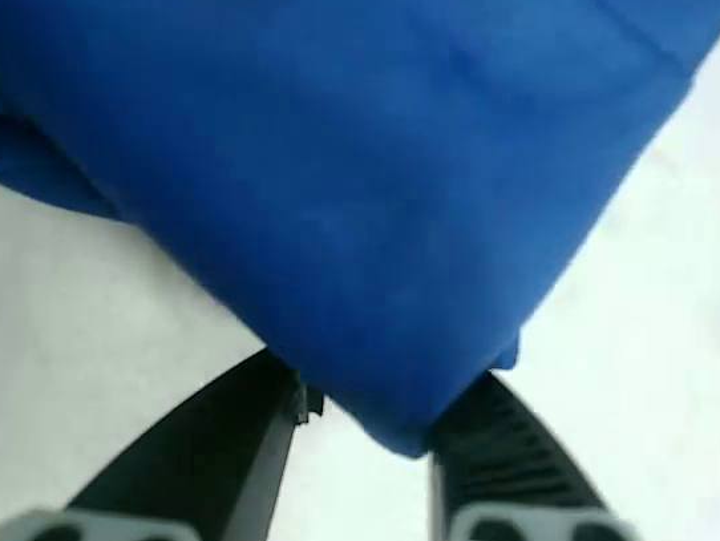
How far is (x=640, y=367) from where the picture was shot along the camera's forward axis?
13.5 cm

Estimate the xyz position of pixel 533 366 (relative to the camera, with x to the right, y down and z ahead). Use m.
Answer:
(0.038, 0.021, 0.135)

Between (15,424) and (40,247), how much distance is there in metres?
0.047

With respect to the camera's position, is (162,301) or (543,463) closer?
(543,463)

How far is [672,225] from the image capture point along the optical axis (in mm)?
122

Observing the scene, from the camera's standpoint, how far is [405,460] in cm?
14.5

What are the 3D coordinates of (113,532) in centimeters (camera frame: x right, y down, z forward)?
(-3.0, 3.2, 7.3)

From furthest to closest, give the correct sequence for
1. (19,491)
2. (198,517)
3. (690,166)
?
(19,491), (690,166), (198,517)

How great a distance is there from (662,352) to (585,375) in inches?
0.65

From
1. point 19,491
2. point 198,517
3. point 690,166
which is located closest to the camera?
point 198,517

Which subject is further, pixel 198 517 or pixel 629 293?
pixel 629 293

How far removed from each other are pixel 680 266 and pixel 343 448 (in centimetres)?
8.3

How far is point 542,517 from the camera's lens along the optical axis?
78 millimetres

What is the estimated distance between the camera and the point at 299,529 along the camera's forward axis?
0.153 metres

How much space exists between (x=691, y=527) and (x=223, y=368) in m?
0.121

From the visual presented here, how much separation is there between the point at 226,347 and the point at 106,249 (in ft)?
0.107

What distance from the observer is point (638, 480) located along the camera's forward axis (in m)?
0.148

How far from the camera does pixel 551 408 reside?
13.9 cm

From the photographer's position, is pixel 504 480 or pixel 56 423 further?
pixel 56 423

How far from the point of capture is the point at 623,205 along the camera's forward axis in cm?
12.1

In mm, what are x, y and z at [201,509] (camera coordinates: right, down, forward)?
(-22, 33, 82)

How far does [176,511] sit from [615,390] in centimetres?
9.9

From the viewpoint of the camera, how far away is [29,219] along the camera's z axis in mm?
120
